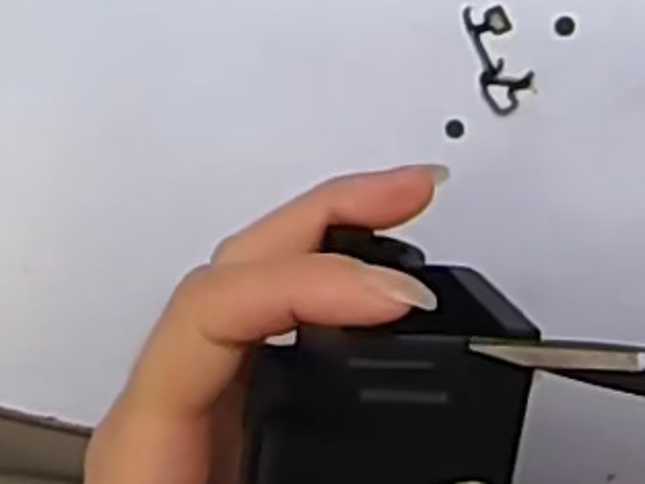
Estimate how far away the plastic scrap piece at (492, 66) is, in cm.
31.4
